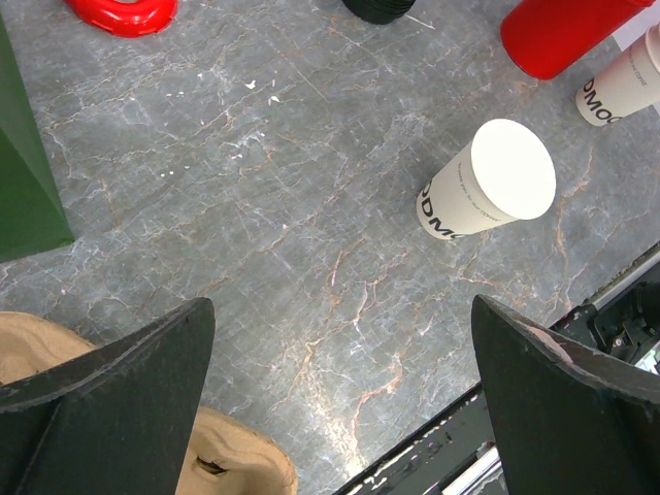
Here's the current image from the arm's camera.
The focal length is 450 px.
> The surface at 341,177 and the surface at 219,256: distance, in cm?
~14.1 cm
> Can you measure the surface at 526,357 to the surface at 493,132, in cm?
~30.4 cm
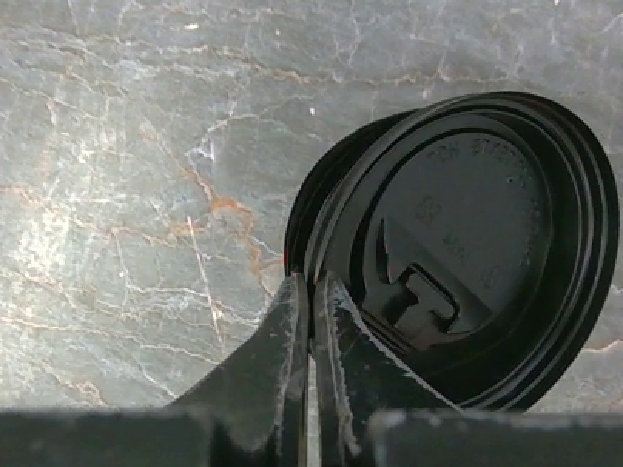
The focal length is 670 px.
> The surface at 222,45 and the surface at 579,150: distance, in cm?
~12.7 cm
> Can you measure the surface at 151,97 to the surface at 80,356, in cm?
~9.7 cm
